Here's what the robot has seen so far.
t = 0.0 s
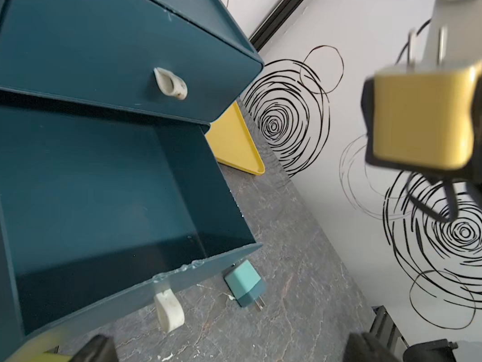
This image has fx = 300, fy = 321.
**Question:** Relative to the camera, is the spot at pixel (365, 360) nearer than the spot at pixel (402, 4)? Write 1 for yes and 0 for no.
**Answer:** 1

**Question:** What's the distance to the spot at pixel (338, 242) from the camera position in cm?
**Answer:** 79.7

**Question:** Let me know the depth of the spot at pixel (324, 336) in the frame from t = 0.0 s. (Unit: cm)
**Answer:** 50.5

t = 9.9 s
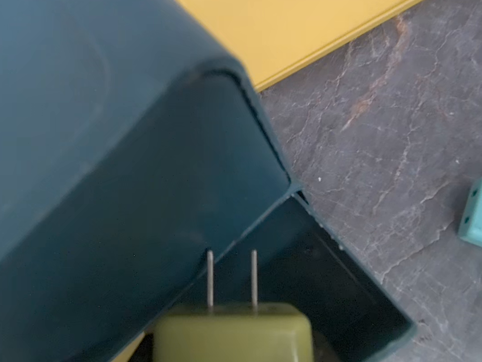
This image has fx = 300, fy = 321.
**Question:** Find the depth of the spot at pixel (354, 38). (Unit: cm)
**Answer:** 27.3

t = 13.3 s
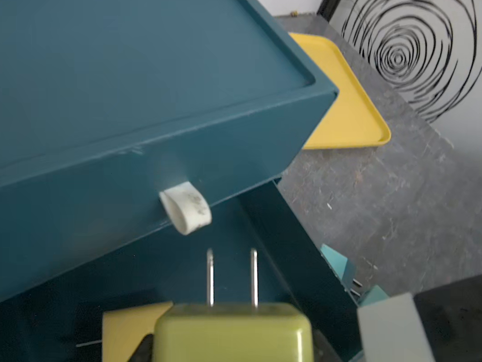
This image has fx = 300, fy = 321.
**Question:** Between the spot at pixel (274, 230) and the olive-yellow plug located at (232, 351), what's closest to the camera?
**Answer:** olive-yellow plug located at (232, 351)

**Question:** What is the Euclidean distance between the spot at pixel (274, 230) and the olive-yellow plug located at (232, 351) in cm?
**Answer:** 17.6

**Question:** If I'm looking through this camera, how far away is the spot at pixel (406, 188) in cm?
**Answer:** 48.8

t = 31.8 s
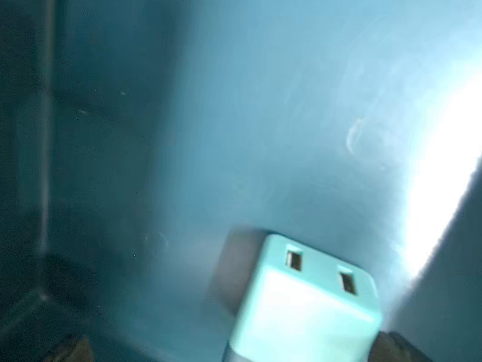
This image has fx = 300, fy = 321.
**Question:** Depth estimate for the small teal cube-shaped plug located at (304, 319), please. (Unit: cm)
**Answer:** 9.2

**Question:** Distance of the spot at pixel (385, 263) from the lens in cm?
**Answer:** 11.1

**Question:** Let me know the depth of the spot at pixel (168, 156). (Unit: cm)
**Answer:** 11.8

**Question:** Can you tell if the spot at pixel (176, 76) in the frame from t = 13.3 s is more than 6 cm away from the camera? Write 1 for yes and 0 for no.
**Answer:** 1

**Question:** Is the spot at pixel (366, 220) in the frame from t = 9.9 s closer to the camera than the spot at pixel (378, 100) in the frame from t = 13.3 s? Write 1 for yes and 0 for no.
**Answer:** 1

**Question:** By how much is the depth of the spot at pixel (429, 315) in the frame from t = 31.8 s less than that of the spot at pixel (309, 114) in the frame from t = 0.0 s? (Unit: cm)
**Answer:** 72.0

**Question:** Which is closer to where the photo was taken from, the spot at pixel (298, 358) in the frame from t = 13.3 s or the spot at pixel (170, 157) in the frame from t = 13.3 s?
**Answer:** spot at pixel (298, 358) in the frame from t = 13.3 s

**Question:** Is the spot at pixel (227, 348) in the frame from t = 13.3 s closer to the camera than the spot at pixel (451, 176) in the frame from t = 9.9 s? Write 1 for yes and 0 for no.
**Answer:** 1

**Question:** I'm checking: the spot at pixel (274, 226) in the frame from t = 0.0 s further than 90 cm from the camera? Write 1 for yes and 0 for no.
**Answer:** 0

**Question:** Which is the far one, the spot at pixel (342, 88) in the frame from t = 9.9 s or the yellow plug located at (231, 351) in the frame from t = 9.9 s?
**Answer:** spot at pixel (342, 88) in the frame from t = 9.9 s

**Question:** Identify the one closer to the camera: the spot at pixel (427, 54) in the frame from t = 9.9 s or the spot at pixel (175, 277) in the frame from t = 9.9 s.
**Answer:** spot at pixel (175, 277) in the frame from t = 9.9 s

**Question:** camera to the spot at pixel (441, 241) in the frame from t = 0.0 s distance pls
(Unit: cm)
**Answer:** 68.1

